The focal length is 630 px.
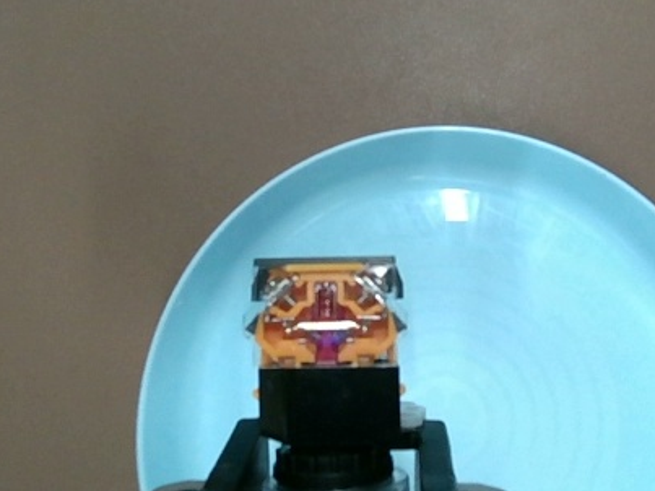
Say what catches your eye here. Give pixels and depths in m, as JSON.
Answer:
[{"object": "small black orange switch", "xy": [327, 369], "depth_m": 0.138}]

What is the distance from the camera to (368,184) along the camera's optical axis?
0.204 meters

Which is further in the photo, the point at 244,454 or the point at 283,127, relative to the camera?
the point at 283,127

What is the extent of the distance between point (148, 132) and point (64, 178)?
3.3cm

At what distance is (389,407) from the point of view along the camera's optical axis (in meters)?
0.138

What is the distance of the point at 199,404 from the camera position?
0.673ft

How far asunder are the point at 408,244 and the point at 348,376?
0.077 metres

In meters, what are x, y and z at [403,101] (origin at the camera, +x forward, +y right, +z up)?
(0.214, 0.026, 0.049)

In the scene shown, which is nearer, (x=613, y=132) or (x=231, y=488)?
(x=231, y=488)

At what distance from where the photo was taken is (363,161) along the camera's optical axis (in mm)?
199

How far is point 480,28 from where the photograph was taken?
8.40 inches

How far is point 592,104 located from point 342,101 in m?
0.085

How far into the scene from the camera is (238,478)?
0.133m

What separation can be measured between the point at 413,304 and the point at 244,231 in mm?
59

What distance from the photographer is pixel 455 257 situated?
0.204 meters

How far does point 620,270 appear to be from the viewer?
0.195 metres

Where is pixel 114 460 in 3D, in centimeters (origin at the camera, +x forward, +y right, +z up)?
(21.6, -7.0, -7.2)

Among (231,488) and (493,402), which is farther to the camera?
(493,402)
